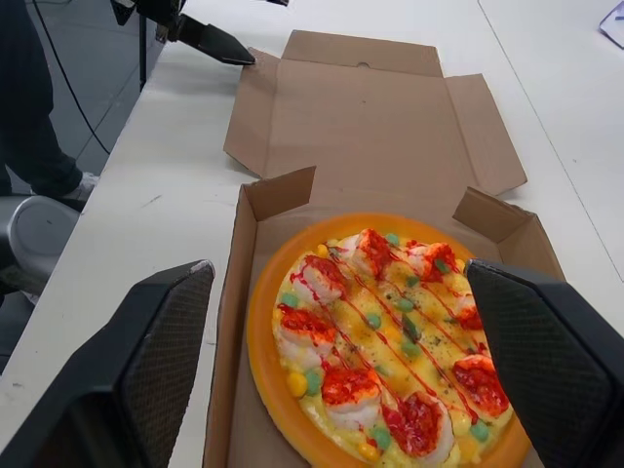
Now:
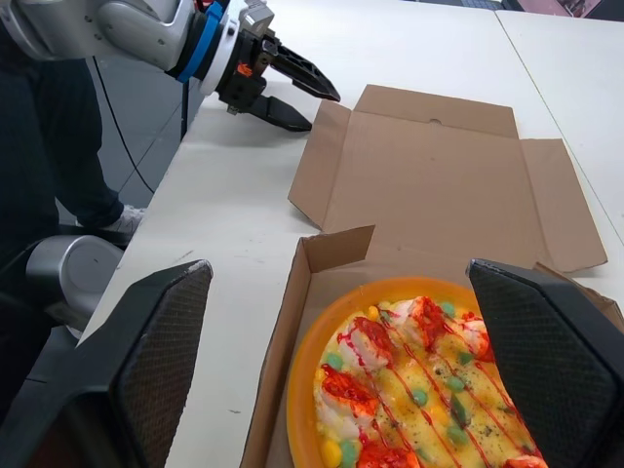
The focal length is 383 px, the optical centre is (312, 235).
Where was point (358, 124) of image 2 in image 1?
[287, 72]
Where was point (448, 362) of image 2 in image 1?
[397, 286]
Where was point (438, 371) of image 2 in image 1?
[388, 296]
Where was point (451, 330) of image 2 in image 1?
[397, 257]
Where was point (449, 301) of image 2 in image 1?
[393, 232]
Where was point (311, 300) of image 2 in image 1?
[260, 247]
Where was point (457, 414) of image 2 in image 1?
[409, 331]
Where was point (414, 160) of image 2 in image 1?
[347, 103]
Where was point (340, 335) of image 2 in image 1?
[293, 275]
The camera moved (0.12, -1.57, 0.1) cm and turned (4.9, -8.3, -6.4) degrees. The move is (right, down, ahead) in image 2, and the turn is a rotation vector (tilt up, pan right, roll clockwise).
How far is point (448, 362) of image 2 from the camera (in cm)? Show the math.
Match in image 1: (397, 286)
Lens distortion: small
Without the rotation = (397, 286) rotated by (-4.9, 8.3, 6.4) degrees = (451, 336)
Parallax in y = 336 - 362 = -26 px
Pixels from centre = 336 - 235 = 101 px
Depth = (focal length · move down - pixels from centre · move ahead) / parallax = (383 · (-1.57) - 101 · 0.1) / (-26) = (-601.31 - 10.1) / (-26) = -611.41 / (-26) = 23.5 cm
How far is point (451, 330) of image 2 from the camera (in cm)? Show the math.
Match in image 1: (397, 257)
Lens distortion: small
Without the rotation = (397, 257) rotated by (-4.9, 8.3, 6.4) degrees = (454, 305)
Parallax in y = 305 - 330 = -25 px
Pixels from centre = 305 - 235 = 70 px
Depth = (focal length · move down - pixels from centre · move ahead) / parallax = (383 · (-1.57) - 70 · 0.1) / (-25) = (-601.31 - 7) / (-25) = -608.31 / (-25) = 24.3 cm
